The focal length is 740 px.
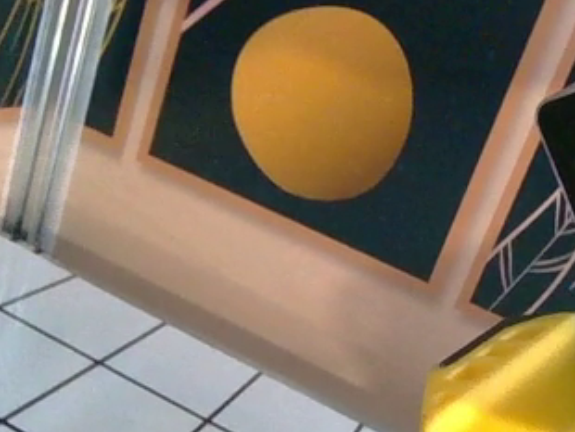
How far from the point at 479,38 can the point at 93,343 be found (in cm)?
40.8

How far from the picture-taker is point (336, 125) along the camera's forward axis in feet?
2.220

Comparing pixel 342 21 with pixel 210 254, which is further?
pixel 210 254

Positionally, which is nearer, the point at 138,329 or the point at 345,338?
the point at 138,329

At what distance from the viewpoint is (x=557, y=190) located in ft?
1.992

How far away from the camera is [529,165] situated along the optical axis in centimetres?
61.3

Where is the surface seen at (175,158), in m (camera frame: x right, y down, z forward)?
(-0.108, -0.057, 0.751)

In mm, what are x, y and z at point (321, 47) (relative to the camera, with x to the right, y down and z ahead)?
(32, -152, 667)

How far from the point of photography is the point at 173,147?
750 millimetres

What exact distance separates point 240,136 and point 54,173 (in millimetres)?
207

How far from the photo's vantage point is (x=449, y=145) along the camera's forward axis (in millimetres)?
638

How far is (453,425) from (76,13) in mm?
670

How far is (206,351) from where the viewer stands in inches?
26.21

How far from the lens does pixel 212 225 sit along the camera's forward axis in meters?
0.750

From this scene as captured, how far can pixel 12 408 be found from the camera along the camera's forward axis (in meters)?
0.529

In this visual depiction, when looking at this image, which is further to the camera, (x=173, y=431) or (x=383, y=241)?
(x=383, y=241)

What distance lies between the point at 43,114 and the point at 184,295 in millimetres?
226

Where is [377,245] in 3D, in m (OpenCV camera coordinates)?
(0.085, 0.028, 0.684)

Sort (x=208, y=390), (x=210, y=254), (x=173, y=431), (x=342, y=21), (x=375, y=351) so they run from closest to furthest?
(x=173, y=431) → (x=208, y=390) → (x=342, y=21) → (x=375, y=351) → (x=210, y=254)

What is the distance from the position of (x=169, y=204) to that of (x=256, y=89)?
0.152 metres

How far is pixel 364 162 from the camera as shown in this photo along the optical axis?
26.52 inches

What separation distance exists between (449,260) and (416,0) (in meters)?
0.232

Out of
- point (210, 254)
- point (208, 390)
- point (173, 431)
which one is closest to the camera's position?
point (173, 431)
